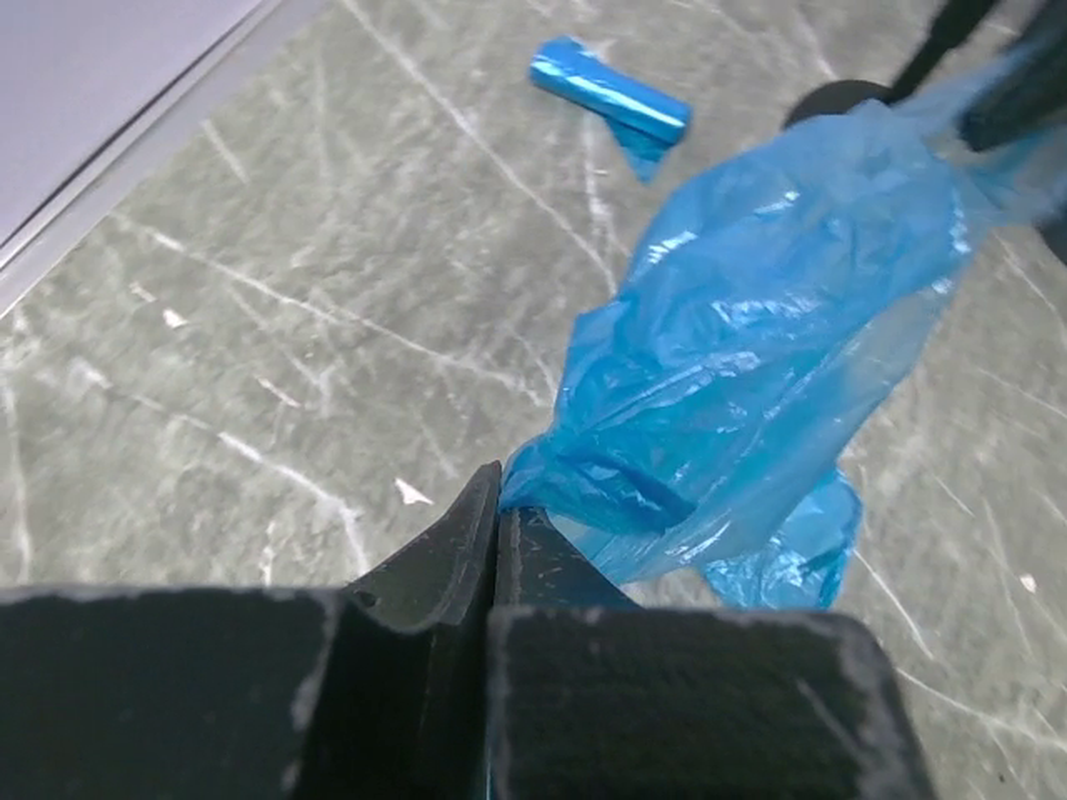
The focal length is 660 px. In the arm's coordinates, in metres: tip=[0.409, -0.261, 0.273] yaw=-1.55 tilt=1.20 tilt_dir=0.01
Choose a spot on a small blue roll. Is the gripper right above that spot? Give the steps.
Small blue roll: pixel (646, 117)
Where the gripper would land: (513, 565)
Gap right in the image ≈ 0.088 m
Gap up in the image ≈ 0.308 m
Image right, in the arm's axes = (cos(yaw), sin(yaw)) = (cos(-1.55), sin(-1.55)) = (0.021, -1.000)
Image up, in the arm's axes = (-sin(yaw), cos(yaw)) = (1.000, 0.021)
Move = gap right × image right + gap up × image up = 0.088 × (0.021, -1.000) + 0.308 × (1.000, 0.021) = (0.310, -0.082) m
New position = tip + move = (0.409, -0.261) + (0.310, -0.082) = (0.719, -0.343) m
Length of the move = √(0.310² + (-0.082)²) = 0.321 m
Lined up (within 0.02 m)? 0.321 ≥ 0.02, so no
